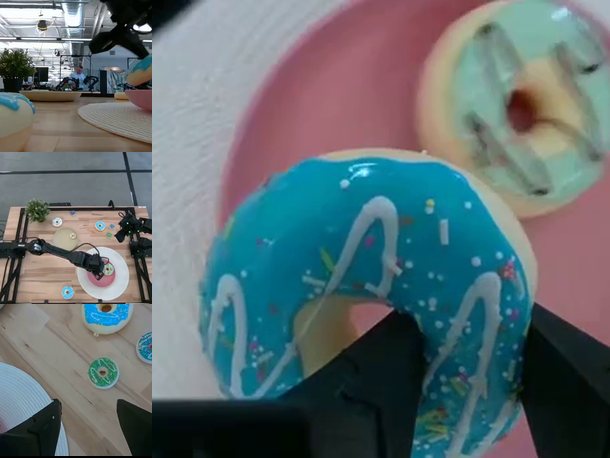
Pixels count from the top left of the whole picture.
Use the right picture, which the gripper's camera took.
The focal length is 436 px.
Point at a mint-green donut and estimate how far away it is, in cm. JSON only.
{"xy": [521, 88], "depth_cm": 16.0}
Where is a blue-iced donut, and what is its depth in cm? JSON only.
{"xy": [368, 295], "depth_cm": 8.7}
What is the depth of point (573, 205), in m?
0.190
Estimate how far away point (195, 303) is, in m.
0.155
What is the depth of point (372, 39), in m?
0.156
